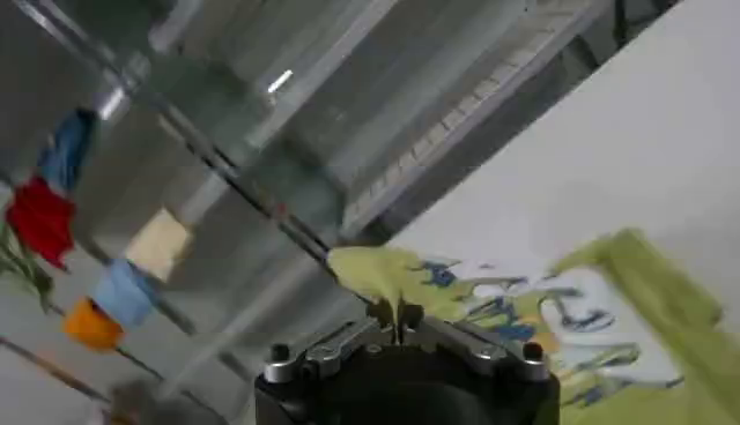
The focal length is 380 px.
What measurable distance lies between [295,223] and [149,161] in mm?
610

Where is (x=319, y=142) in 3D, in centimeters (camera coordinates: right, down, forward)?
(-18.4, -26.7, 136.6)

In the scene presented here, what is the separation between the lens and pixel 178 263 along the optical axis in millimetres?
1138

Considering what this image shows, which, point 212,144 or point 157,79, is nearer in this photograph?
point 212,144

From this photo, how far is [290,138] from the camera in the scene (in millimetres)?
1338

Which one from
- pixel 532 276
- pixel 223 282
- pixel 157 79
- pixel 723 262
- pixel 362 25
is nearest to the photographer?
pixel 723 262

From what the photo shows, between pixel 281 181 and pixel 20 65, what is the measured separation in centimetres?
81.8

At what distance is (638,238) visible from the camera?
307 millimetres

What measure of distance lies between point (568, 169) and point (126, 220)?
139.7 centimetres

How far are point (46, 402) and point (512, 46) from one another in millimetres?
2362

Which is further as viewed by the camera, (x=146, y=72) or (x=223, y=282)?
(x=223, y=282)

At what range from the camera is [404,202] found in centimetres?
144.0

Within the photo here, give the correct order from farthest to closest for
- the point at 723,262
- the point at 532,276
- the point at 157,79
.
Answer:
the point at 157,79
the point at 532,276
the point at 723,262

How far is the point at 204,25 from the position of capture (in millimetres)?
1081

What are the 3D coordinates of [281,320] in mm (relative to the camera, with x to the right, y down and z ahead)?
(-335, 386, 1427)

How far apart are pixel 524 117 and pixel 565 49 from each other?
23.9 cm

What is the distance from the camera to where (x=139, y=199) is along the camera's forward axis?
1284 millimetres

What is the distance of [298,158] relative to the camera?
1.34 meters

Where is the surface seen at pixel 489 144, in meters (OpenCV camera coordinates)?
(0.423, -0.259, 1.361)

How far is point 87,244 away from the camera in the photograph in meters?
1.36

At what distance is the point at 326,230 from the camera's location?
1115mm

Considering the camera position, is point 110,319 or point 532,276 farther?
point 110,319

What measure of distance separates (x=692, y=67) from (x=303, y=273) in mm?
920
